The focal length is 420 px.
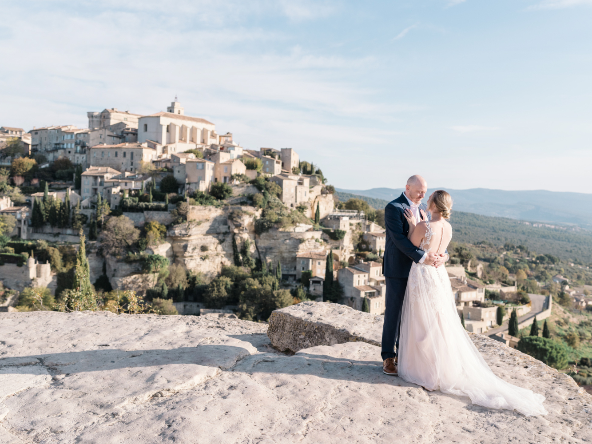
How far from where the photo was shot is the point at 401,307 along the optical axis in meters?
3.51

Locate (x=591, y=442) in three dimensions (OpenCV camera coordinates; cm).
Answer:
(169, 126, 237)

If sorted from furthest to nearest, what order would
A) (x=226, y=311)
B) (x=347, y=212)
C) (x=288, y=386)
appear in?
(x=347, y=212) > (x=226, y=311) > (x=288, y=386)

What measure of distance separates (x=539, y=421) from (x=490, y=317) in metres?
37.5

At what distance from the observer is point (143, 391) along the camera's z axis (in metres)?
2.78

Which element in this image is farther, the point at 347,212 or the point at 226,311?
the point at 347,212

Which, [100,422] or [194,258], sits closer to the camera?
[100,422]

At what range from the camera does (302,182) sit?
4115 cm

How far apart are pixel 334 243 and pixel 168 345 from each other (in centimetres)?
3460

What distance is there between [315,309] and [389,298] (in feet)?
5.43

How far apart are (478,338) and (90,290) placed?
17378mm

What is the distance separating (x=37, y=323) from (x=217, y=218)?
31.1m

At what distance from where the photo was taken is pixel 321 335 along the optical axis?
14.9 feet

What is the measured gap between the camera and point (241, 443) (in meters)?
2.22

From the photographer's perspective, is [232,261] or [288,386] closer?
[288,386]

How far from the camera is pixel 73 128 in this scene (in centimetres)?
5201

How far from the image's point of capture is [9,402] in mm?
2663

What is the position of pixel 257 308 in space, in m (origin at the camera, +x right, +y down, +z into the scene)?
(-2.67, 6.09, 29.13)

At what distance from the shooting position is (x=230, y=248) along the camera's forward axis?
35821 mm

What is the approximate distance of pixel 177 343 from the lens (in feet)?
13.4

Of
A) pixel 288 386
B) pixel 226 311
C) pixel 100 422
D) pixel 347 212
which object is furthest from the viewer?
pixel 347 212

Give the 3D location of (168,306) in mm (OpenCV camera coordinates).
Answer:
(-8761, 5769, 28530)

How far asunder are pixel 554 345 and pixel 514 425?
99.4ft
